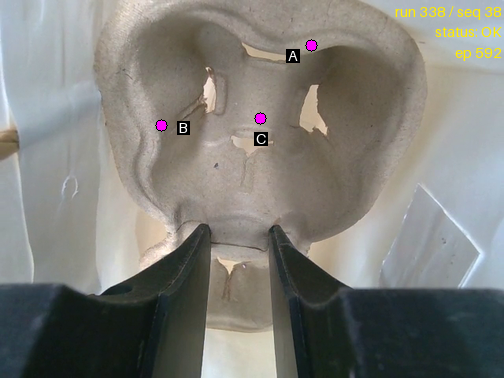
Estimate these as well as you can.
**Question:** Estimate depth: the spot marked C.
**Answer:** 0.143 meters.

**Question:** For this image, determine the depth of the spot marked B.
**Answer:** 0.117 meters.

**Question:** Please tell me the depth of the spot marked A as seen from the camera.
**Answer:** 0.095 meters.

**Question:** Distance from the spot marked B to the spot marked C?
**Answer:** 0.047 meters.

